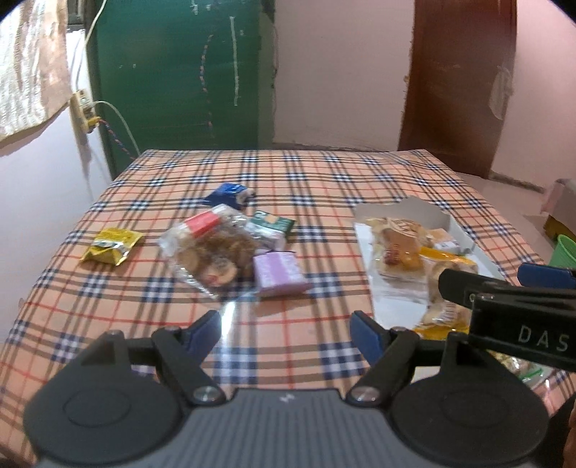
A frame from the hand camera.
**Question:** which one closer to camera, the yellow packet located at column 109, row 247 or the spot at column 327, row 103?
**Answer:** yellow packet located at column 109, row 247

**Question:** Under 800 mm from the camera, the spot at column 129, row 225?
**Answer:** Yes

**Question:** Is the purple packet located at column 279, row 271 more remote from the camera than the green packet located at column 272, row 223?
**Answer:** No

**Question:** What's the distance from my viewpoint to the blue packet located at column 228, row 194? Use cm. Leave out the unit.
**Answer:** 41.2

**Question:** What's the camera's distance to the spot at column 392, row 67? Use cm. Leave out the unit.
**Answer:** 127.5

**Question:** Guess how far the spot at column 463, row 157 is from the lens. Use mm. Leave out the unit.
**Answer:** 1635

